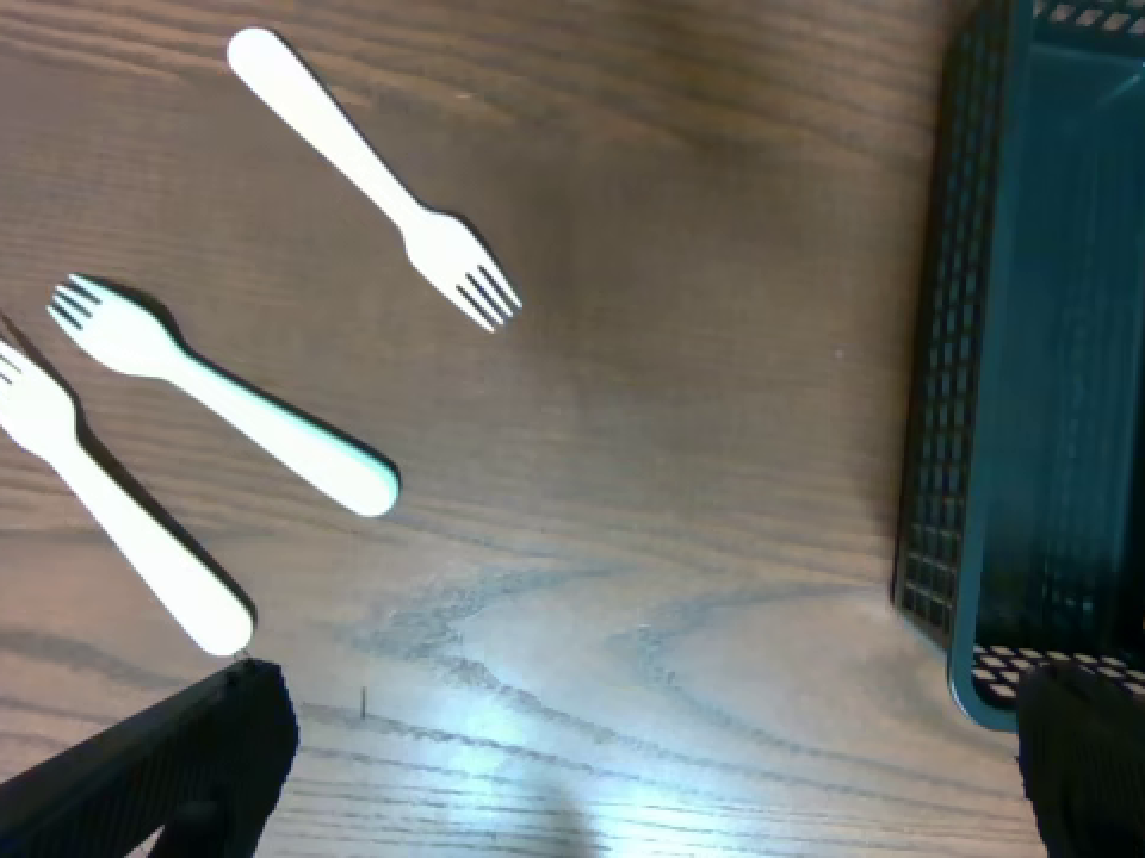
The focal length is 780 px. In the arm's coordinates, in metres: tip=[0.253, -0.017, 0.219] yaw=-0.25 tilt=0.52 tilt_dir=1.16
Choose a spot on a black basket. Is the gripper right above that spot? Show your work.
Black basket: pixel (1139, 318)
Spot straight below the gripper: (589, 539)
Error right in the picture ≈ 0.243 m
Error up in the picture ≈ 0.098 m
Picture right, in the arm's axes = (cos(yaw), sin(yaw)) = (cos(-0.25), sin(-0.25)) = (0.969, -0.247)
Picture up, in the arm's axes = (-sin(yaw), cos(yaw)) = (0.247, 0.969)
Move = error right · picture right + error up · picture up = 0.243 · (0.969, -0.247) + 0.098 · (0.247, 0.969) = (0.260, 0.035) m
Goal = tip + move = (0.253, -0.017) + (0.260, 0.035) = (0.513, 0.018) m
Distance to move = √(0.260² + 0.035²) = 0.262 m
Lined up (within 0.02 m)? 0.262 ≥ 0.02, so no
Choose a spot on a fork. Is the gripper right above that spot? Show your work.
Fork: pixel (13, 389)
Spot straight below the gripper: (589, 539)
Error right in the picture ≈ -0.230 m
Error up in the picture ≈ 0.059 m
Picture right, in the arm's axes = (cos(yaw), sin(yaw)) = (cos(-0.25), sin(-0.25)) = (0.969, -0.247)
Picture up, in the arm's axes = (-sin(yaw), cos(yaw)) = (0.247, 0.969)
Move = error right · picture right + error up · picture up = -0.230 · (0.969, -0.247) + 0.059 · (0.247, 0.969) = (-0.208, 0.114) m
Goal = tip + move = (0.253, -0.017) + (-0.208, 0.114) = (0.045, 0.097) m
Distance to move = √((-0.208)² + 0.114²) = 0.237 m
Lined up (within 0.02 m)? 0.237 ≥ 0.02, so no
